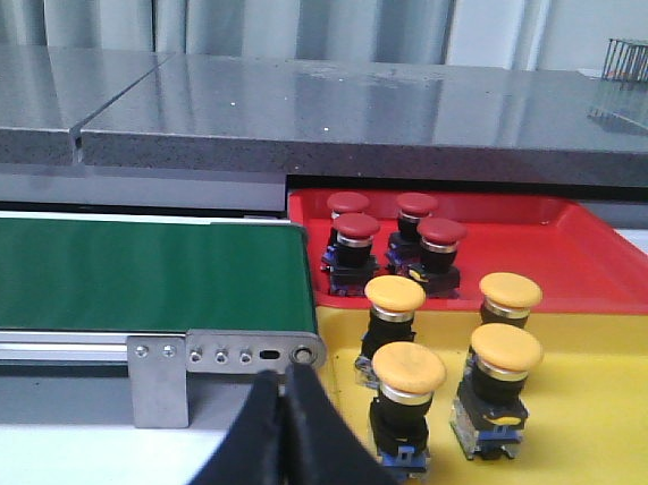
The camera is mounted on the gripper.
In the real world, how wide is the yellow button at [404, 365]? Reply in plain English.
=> roughly 3.6 cm
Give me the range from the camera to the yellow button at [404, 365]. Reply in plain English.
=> Estimated at 29.1 cm.
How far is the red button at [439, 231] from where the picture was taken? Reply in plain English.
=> The camera is 43.8 cm from the red button at [439, 231].
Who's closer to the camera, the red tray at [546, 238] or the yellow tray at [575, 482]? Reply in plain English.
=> The yellow tray sits closer.
